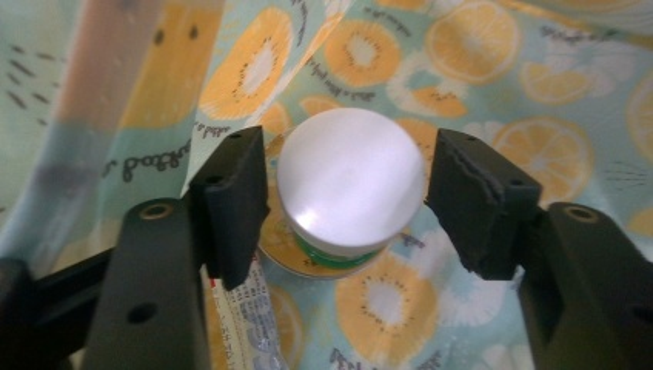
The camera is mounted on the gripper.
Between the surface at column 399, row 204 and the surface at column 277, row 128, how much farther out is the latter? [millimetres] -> About 101 mm
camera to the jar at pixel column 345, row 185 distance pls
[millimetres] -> About 81 mm
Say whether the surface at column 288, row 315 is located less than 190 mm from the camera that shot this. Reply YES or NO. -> YES
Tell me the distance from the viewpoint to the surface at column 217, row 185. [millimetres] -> About 77 mm
